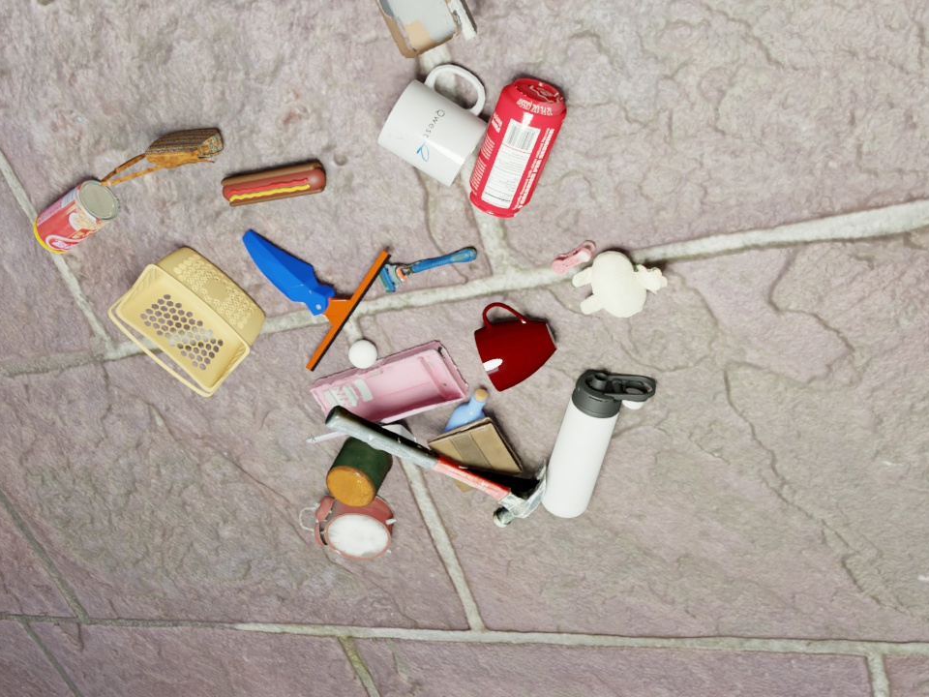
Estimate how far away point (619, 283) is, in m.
1.028
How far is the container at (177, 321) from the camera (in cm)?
126.6
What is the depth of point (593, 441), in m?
1.160
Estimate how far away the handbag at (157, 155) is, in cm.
110.8
